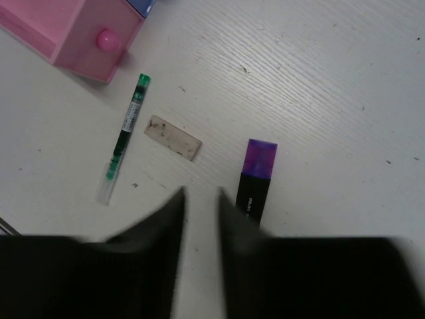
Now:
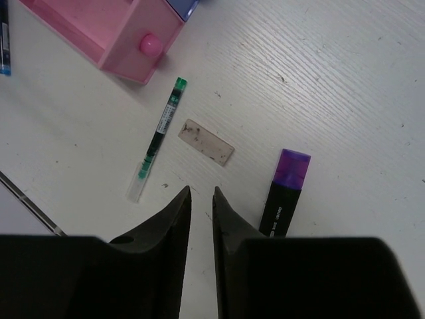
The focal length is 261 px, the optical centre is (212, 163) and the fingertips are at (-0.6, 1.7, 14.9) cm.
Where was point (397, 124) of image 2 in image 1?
[358, 107]
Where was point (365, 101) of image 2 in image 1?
[326, 86]
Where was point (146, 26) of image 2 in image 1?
[102, 22]
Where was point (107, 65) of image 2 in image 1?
[61, 61]
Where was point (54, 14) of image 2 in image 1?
[7, 15]
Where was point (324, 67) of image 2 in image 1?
[284, 55]
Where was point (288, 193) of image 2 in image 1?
[257, 183]
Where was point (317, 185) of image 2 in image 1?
[286, 173]
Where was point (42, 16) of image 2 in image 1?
out of view
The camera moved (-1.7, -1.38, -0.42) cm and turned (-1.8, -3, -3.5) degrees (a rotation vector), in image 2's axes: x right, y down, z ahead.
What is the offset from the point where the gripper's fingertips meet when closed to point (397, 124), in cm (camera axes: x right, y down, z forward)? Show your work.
Same point in image 1: (358, 107)
Lens distortion: small
Corrected for the turn = (358, 107) rotated by (1.8, 3, 3.5) degrees = (381, 106)
Disparity in y = 106 - 124 = -18 px
Pixels from centre = 106 - 163 = -57 px
Depth = (focal length · move down - pixels from centre · move ahead) / disparity = (261 · (-1.38) - (-57) · (-0.42)) / (-18) = (-360.18 - 23.94) / (-18) = -384.12 / (-18) = 21.3 cm
Right of the camera ≈ 15.3 cm
Down from the camera ≈ -3.2 cm
Offset = (right, down, depth) - fingertips = (15.3, -3.2, 21.3) - (-0.6, 1.7, 14.9) = (15.9, -4.9, 6.4) cm
Between the fingers? no
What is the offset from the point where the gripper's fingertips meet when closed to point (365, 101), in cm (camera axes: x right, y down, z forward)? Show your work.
Same point in image 1: (326, 86)
Lens distortion: small
Corrected for the turn = (326, 86) rotated by (1.8, 3, 3.5) degrees = (349, 83)
Disparity in y = 83 - 101 = -18 px
Pixels from centre = 83 - 163 = -80 px
Depth = (focal length · move down - pixels from centre · move ahead) / disparity = (261 · (-1.38) - (-80) · (-0.42)) / (-18) = (-360.18 - 33.6) / (-18) = -393.78 / (-18) = 21.9 cm
Right of the camera ≈ 13.0 cm
Down from the camera ≈ -5.3 cm
Offset = (right, down, depth) - fingertips = (13.0, -5.3, 21.9) - (-0.6, 1.7, 14.9) = (13.6, -7.0, 7.0) cm
Between the fingers? no
